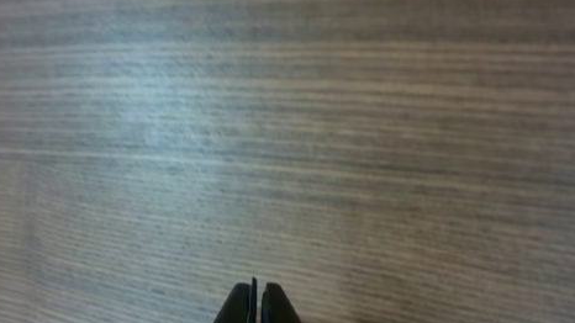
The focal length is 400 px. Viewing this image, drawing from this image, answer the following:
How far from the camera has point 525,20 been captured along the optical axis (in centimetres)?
12.2

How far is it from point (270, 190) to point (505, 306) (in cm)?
7.8

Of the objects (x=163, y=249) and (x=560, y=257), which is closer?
(x=560, y=257)

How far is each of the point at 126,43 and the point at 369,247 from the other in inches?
4.71

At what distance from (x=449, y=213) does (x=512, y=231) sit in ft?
0.057

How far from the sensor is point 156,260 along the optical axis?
14.9 centimetres

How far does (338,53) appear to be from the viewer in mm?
135

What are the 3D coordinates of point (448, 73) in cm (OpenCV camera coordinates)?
(4.9, -2.7, 12.7)

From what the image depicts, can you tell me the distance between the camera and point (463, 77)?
0.126 meters

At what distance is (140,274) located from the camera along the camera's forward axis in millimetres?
150

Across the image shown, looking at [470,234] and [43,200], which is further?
[43,200]

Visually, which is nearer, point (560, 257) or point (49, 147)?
point (560, 257)

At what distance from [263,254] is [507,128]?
0.282 feet

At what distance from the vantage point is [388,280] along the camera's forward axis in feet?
0.422

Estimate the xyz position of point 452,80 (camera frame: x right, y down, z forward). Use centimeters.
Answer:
(5.0, -2.5, 12.6)

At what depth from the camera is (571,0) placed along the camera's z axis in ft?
0.392

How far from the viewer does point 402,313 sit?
0.418ft

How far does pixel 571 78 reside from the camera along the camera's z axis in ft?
0.390

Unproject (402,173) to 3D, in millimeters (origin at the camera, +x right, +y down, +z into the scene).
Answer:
(36, 4, 129)

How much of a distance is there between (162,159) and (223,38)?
0.051 meters

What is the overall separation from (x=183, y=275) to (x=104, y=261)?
35 mm
